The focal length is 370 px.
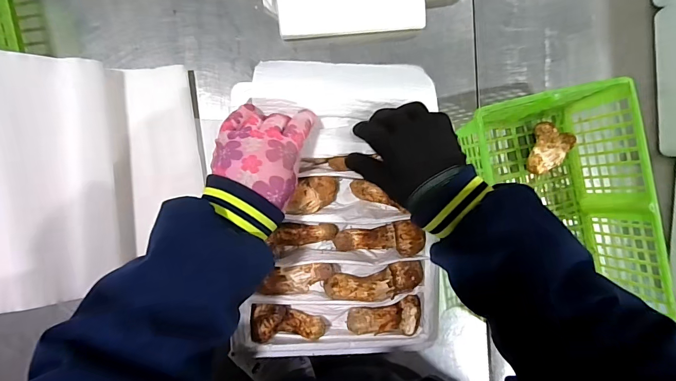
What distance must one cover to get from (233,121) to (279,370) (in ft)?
1.120

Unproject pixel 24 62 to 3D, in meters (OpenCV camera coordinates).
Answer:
(-0.330, -0.134, 0.388)

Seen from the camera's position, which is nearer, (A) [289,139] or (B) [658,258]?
(A) [289,139]

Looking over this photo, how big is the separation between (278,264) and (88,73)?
0.304 meters

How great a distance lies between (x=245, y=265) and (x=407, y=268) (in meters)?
0.187

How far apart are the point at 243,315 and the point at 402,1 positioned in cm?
45.7

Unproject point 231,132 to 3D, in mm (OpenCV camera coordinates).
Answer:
(-100, -55, 345)

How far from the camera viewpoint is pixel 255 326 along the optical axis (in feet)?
1.314

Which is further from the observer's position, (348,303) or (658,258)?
(658,258)

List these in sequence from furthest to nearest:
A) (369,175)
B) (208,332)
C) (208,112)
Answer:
1. (208,112)
2. (369,175)
3. (208,332)

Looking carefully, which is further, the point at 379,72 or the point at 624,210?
the point at 624,210

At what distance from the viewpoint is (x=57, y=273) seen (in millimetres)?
397

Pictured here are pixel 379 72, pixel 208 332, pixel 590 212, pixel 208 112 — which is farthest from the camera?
pixel 590 212

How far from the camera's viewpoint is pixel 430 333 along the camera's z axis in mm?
414

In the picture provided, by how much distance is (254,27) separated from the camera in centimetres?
50.8

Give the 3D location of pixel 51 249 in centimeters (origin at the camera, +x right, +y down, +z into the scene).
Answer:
(-30.7, 6.4, 39.5)

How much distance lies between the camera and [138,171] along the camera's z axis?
1.537ft

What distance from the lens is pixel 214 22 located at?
50.4 cm

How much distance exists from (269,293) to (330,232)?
9.4 cm

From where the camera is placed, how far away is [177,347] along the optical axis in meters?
0.263

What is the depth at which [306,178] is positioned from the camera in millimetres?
388

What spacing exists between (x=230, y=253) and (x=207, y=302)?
40mm

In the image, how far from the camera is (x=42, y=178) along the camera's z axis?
1.297ft
